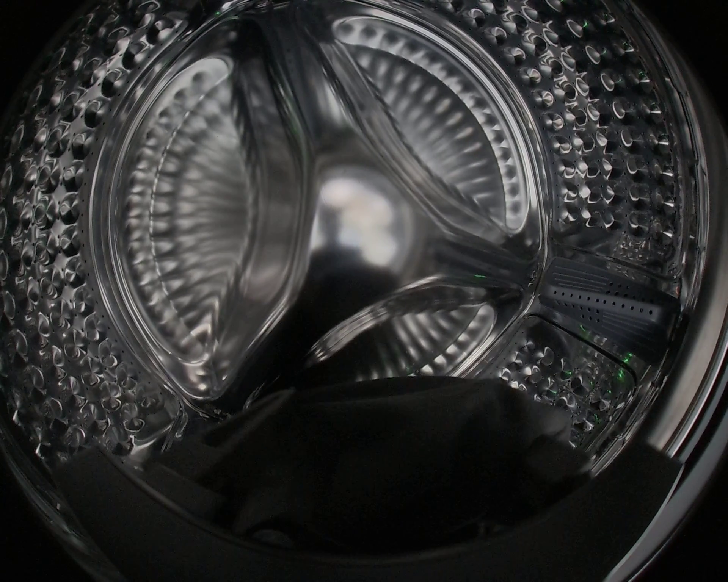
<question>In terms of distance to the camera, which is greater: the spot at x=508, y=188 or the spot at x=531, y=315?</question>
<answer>spot at x=531, y=315</answer>
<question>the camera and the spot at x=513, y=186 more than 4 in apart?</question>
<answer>Yes.</answer>
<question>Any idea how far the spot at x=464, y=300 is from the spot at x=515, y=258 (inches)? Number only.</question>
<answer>3.7</answer>
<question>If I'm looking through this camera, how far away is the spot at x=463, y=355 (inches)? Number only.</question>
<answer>9.8</answer>
